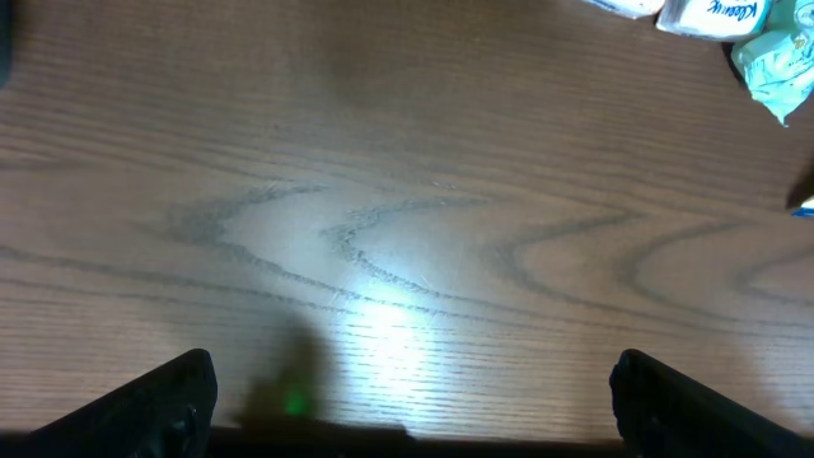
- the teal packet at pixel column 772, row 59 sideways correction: Right: 21 cm.
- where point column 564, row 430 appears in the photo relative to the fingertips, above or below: Below.
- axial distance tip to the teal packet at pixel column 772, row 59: 19 cm.
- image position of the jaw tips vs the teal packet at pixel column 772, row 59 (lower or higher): Lower.
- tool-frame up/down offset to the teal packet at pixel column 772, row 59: Up: 6 cm.
